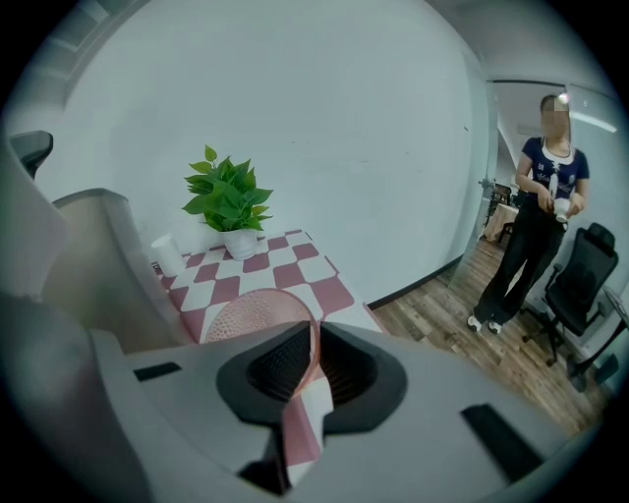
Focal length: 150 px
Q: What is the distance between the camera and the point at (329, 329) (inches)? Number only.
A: 3.5
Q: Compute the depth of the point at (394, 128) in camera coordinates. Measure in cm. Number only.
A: 48.7
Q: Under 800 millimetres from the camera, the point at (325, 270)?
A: yes
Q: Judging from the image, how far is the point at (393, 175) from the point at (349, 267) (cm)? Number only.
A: 49.1
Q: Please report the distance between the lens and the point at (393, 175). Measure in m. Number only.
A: 0.590
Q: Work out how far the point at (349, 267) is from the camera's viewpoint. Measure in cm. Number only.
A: 73.6
